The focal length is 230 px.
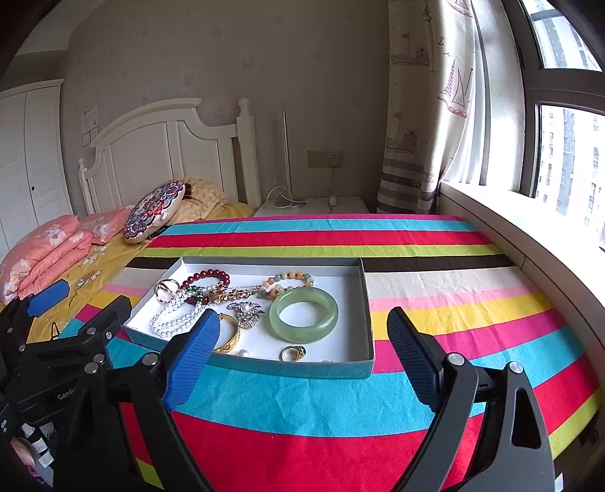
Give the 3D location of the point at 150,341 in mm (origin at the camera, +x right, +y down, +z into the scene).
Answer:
(-178, 107, 212)

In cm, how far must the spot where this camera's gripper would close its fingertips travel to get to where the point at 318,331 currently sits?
11.2

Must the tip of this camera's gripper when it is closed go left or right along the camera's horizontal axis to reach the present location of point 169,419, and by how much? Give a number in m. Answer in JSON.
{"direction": "left", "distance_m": 0.040}

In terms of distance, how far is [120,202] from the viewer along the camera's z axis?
4.172ft

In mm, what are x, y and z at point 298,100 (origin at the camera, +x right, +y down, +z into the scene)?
(-25, -743, 995)

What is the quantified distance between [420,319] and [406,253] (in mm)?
162

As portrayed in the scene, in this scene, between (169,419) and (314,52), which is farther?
(314,52)

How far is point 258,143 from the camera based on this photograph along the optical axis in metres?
1.109

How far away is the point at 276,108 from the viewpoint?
1.021 m

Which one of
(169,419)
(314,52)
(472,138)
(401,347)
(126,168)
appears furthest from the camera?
(126,168)

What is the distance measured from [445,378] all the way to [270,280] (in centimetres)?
28.3

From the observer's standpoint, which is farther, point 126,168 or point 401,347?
point 126,168

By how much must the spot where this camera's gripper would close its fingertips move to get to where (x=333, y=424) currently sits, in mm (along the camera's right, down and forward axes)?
(24, 110, 26)

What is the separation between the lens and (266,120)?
104.9cm

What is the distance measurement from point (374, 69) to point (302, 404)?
51.45 inches

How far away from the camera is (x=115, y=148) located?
3.550 feet

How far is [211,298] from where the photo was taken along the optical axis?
0.290 metres

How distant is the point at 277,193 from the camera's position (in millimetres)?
1146

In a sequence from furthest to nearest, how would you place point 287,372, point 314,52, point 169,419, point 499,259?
point 314,52
point 499,259
point 287,372
point 169,419

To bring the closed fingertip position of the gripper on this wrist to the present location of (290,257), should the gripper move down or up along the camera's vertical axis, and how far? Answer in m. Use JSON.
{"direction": "up", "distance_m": 0.025}

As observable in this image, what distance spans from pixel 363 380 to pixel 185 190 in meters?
1.173

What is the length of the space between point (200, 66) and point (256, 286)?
131.8 centimetres

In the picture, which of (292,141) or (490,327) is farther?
(292,141)

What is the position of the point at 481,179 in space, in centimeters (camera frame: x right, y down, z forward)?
(63.1, -25.0, 62.1)

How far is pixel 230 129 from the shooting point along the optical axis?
1042 millimetres

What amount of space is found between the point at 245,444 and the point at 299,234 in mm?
398

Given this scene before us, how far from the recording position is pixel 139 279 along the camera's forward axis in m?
0.363
